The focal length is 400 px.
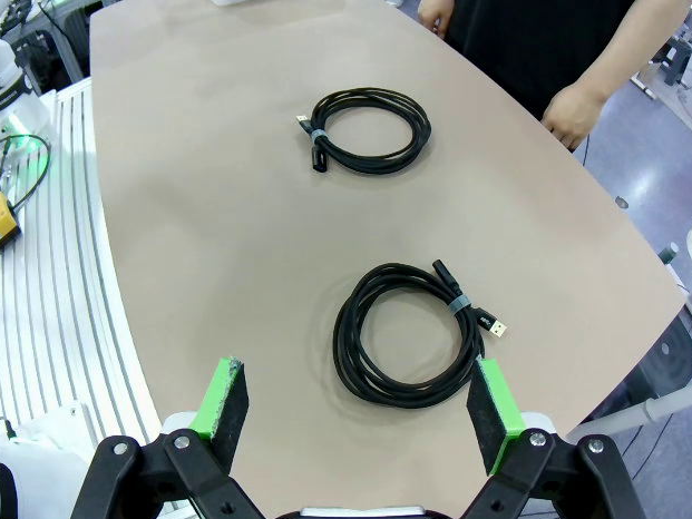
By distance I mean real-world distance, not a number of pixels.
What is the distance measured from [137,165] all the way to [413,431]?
447 mm

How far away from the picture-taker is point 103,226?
22.92 inches

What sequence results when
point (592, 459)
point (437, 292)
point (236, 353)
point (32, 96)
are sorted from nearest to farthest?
point (592, 459)
point (236, 353)
point (437, 292)
point (32, 96)

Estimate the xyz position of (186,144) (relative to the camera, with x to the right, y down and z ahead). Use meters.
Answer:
(-0.206, -0.150, 0.479)

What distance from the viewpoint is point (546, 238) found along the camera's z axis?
42.6 cm

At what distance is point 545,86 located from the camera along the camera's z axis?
2.071 ft

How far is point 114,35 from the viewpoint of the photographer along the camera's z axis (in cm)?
65.5

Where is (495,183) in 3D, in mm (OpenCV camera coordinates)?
(183, -94, 464)

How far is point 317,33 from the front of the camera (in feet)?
2.059

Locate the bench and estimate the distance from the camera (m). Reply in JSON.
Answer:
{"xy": [211, 237], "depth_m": 0.408}

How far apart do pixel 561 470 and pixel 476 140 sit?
0.484 m

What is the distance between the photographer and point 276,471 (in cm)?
29.7

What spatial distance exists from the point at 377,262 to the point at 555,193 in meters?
0.261

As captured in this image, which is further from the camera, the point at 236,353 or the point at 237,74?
the point at 237,74

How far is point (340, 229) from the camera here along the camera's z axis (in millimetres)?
418

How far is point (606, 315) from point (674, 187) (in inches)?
87.69

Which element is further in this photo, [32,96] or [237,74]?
[32,96]

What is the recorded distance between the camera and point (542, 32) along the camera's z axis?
0.564 meters
